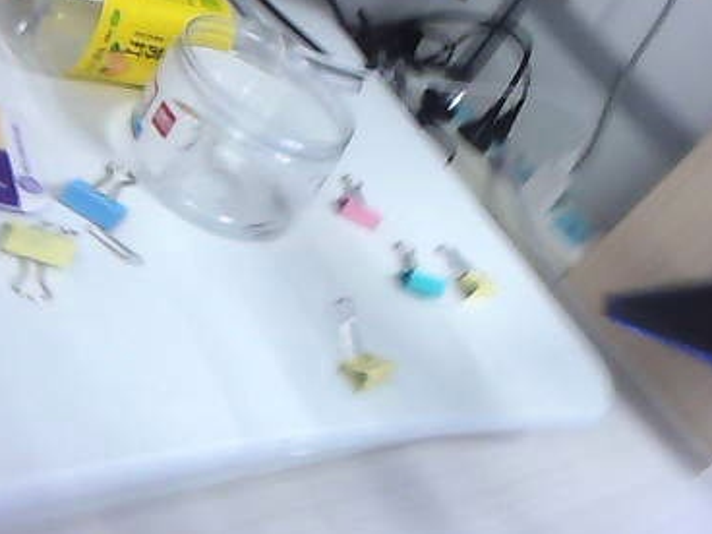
The range from the camera to pixel 339,122 is 18.8in.
From the look of it, pixel 318,273 is 18.9in from the camera.
Looking through the camera, pixel 494,165 is about 32.2in away.
Pixel 542,161 appears at a camera distance of 32.8in.
The real-world distance between pixel 211,109 and pixel 494,165 is approximately 17.6in.
